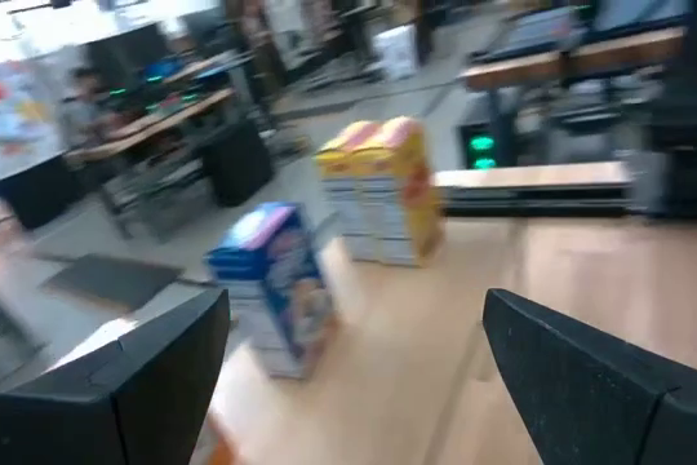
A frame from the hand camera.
> Can u tell how long the yellow box at 391,163 is
Use mm. Digits only.
130
> Quick one: is the blue cereal box at 262,264 under 32 mm wide?
No.
> Depth of the yellow box at 391,163 from the viewer, in mm? Digits only.
351
> Looking at this picture, how long is the blue cereal box at 262,264, in mm? Digits only.
123
> Based on this photo, what's the distance between the blue cereal box at 262,264 and the yellow box at 391,163, in mm? Digits only.
145
> Camera-to-blue cereal box at 262,264 range, in mm? Digits only.
277
